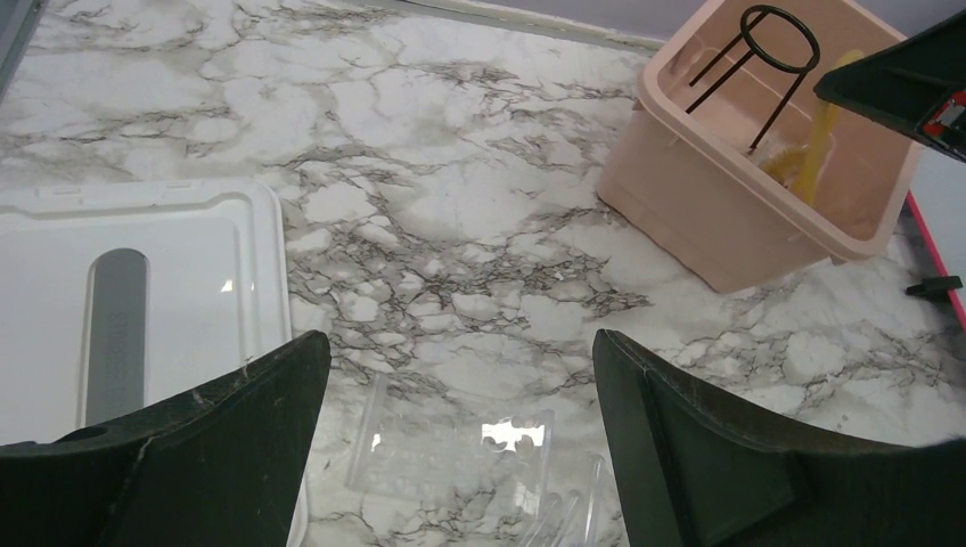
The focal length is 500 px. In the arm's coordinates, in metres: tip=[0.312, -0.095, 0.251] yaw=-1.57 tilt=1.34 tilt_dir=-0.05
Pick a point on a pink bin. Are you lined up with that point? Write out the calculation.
Pink bin: pixel (682, 182)
Going straight down, the gripper lands at: (399, 447)
Gap right in the picture ≈ 0.201 m
Gap up in the picture ≈ 0.194 m
Picture right, in the arm's axes = (cos(yaw), sin(yaw)) = (cos(-1.57), sin(-1.57)) = (0.001, -1.000)
Picture up, in the arm's axes = (-sin(yaw), cos(yaw)) = (1.000, 0.001)
Move = gap right × picture right + gap up × picture up = 0.201 × (0.001, -1.000) + 0.194 × (1.000, 0.001) = (0.194, -0.201) m
Target = tip + move = (0.312, -0.095) + (0.194, -0.201) = (0.506, -0.296) m
Distance to move = √(0.194² + (-0.201)²) = 0.279 m
Lined up (within 0.02 m)? 0.279 ≥ 0.02, so no
